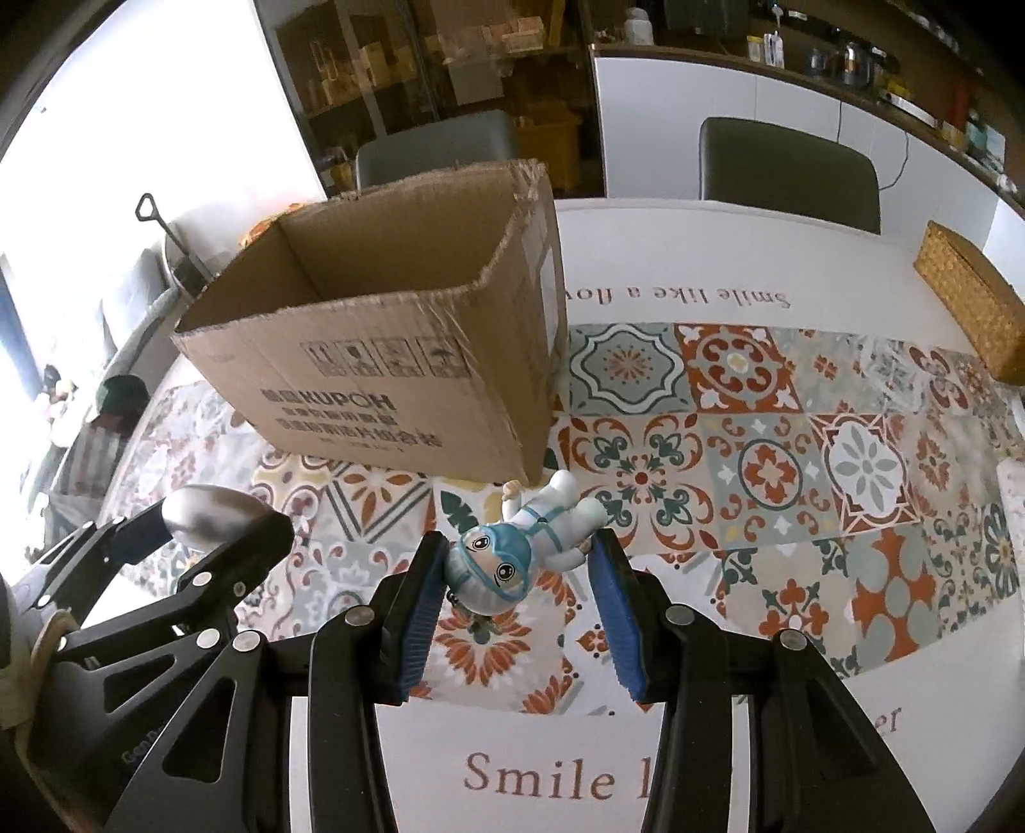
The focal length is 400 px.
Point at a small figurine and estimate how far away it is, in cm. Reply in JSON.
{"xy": [492, 565], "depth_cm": 10.2}
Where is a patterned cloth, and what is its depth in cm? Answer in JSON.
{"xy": [809, 481], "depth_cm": 21.5}
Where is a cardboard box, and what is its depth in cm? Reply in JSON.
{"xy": [393, 325], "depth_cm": 14.3}
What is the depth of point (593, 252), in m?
0.399
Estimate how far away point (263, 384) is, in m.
0.204
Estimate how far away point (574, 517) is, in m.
0.116
